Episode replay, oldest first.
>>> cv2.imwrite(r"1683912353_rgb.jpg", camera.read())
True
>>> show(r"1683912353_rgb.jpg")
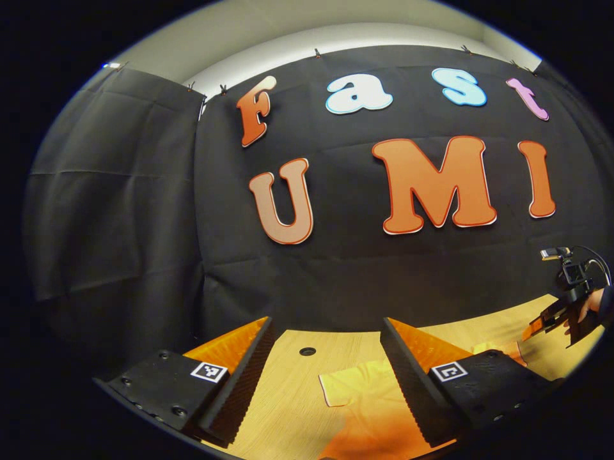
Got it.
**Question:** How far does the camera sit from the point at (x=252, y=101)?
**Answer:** 797 millimetres

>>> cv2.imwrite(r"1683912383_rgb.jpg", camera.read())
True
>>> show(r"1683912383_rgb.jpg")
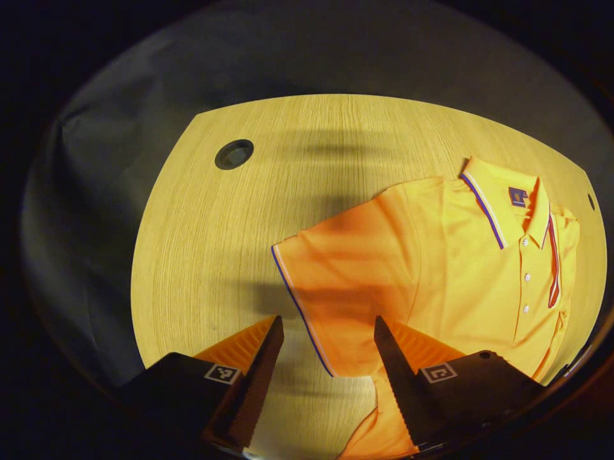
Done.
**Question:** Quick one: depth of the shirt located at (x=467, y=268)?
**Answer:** 153 millimetres

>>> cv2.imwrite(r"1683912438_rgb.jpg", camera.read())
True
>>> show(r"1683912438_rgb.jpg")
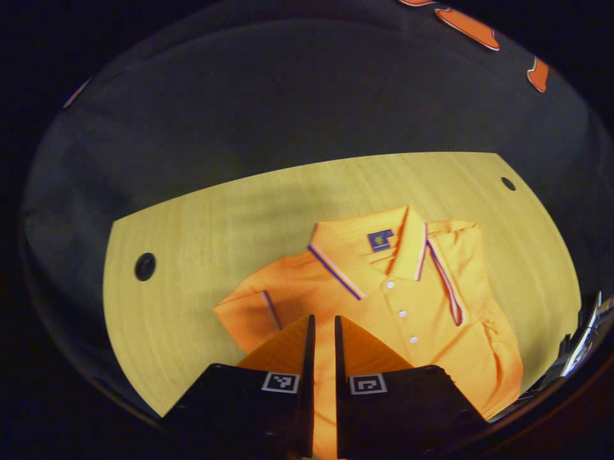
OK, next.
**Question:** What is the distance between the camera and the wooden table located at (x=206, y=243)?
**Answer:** 321 millimetres

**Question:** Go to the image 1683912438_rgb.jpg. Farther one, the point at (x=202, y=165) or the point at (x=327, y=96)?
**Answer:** the point at (x=202, y=165)

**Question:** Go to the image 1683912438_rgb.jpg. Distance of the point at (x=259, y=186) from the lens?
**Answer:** 376 millimetres

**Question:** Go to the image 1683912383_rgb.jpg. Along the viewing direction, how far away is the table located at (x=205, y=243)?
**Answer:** 218 millimetres

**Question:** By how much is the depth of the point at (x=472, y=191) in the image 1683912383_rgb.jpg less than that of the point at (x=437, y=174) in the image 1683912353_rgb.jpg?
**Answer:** 345 millimetres

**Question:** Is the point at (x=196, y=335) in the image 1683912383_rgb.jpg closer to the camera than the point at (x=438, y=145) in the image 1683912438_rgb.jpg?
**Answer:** yes

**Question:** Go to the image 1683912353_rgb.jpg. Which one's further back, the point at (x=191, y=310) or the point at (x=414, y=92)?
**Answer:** the point at (x=191, y=310)

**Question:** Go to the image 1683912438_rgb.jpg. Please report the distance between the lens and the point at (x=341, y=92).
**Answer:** 241 millimetres

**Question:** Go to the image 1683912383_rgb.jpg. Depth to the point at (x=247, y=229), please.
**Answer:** 215 millimetres

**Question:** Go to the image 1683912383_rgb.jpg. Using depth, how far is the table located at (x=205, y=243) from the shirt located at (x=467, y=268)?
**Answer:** 285 millimetres

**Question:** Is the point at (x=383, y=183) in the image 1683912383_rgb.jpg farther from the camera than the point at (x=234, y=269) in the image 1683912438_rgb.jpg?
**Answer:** no

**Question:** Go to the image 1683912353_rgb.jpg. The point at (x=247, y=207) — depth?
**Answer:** 781 millimetres

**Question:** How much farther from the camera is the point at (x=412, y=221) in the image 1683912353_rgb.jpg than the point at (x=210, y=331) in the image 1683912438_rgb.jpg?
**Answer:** 331 millimetres

